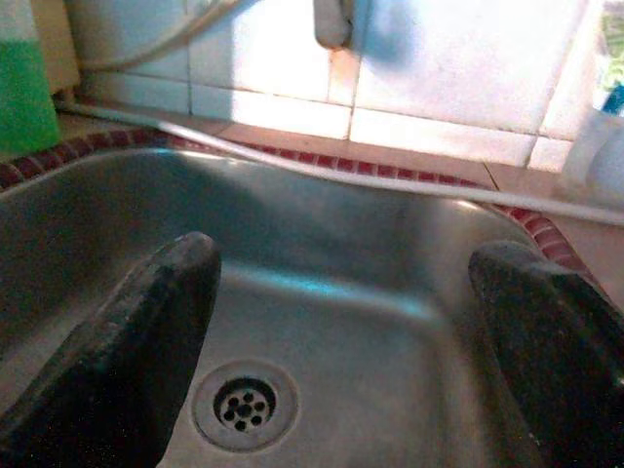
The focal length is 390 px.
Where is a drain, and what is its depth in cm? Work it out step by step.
Pixel: (246, 400)
Edges: (193, 406), (295, 406)
Apparent size = 295 - 193 = 102 px
Real size ≈ 8.2 cm
Depth = focal length * real size / apparent size = 390 * 8.2 / 102 = 31.4 cm
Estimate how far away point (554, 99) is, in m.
0.383
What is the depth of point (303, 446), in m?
0.293
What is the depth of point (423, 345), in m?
0.377
